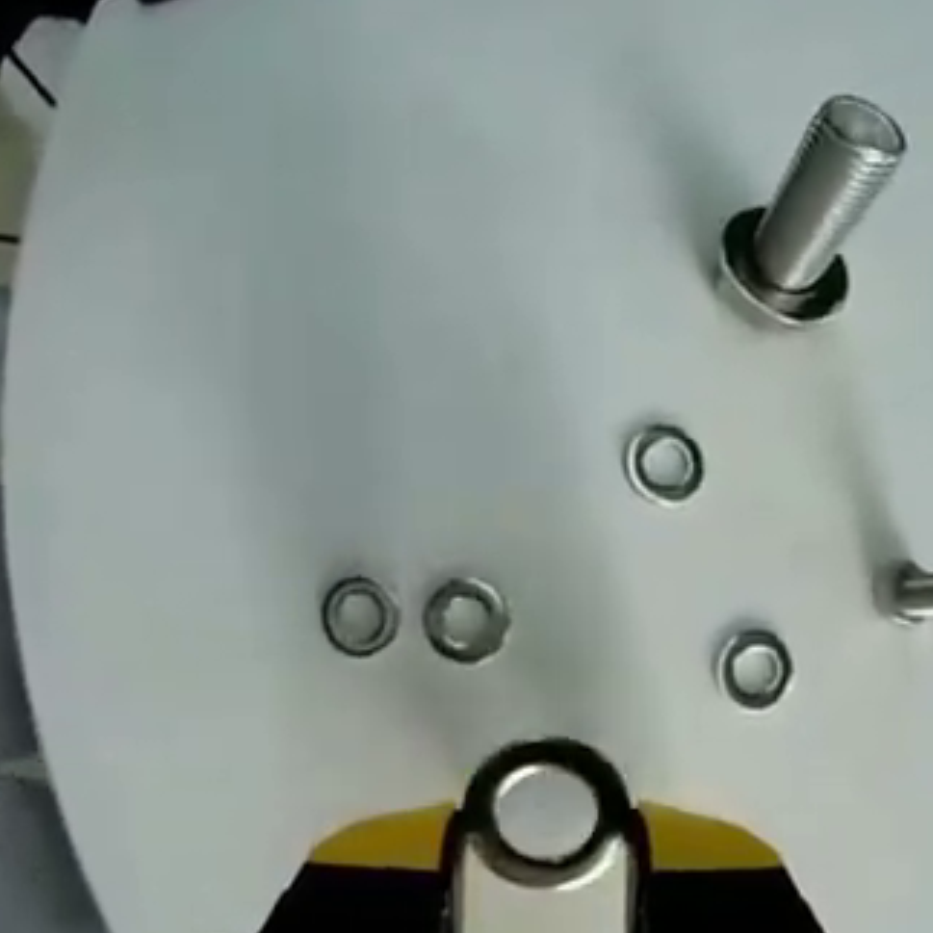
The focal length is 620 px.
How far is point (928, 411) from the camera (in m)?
0.141
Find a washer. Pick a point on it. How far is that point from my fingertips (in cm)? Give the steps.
Where the fingertips would meet: pixel (538, 825), depth ≈ 12.5 cm
Washer: pixel (457, 590), depth ≈ 14.0 cm
Ahead = object depth - fingertip depth = 14.0 - 12.5 = 1.5 cm
Right of the fingertips ≈ -1.8 cm
Down from the fingertips ≈ -5.1 cm
Straight-line distance = √(ahead² + right² + down²) = √(1.5² + (-1.8)² + (-5.1)²) = 5.6 cm
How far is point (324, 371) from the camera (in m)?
0.150
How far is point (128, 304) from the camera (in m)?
0.158
